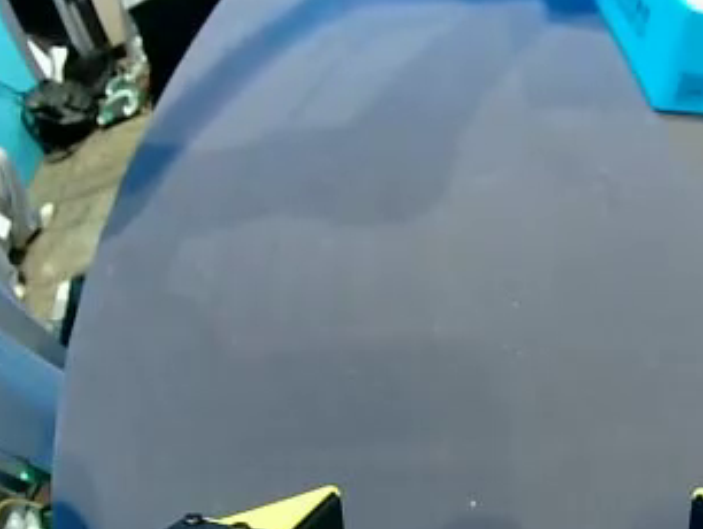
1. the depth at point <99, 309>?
0.467 m.
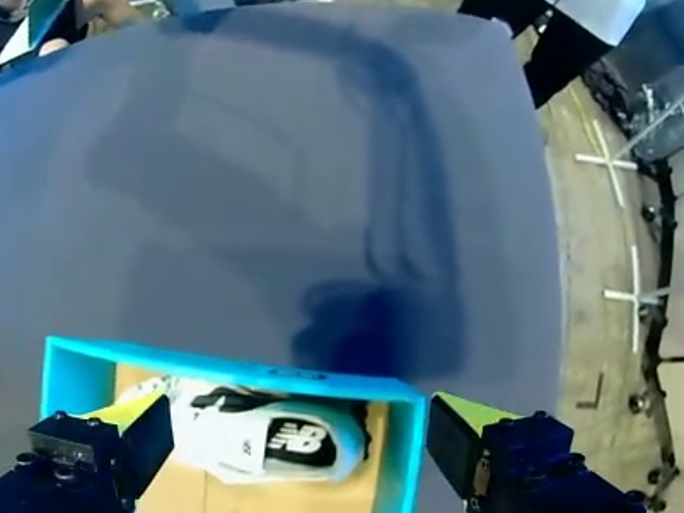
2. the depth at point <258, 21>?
0.555 m.
